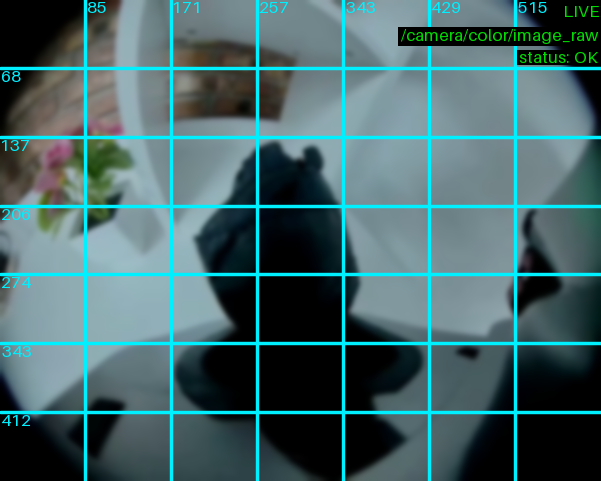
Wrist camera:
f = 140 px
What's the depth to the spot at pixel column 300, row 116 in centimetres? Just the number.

27.1

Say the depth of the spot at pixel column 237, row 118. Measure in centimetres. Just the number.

25.2

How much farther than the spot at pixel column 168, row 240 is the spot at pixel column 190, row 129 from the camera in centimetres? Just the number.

6.7

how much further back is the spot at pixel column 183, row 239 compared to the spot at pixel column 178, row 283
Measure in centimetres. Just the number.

2.3

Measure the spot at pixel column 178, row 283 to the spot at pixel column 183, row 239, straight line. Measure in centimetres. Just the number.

5.5

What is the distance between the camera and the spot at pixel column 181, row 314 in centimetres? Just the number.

11.0

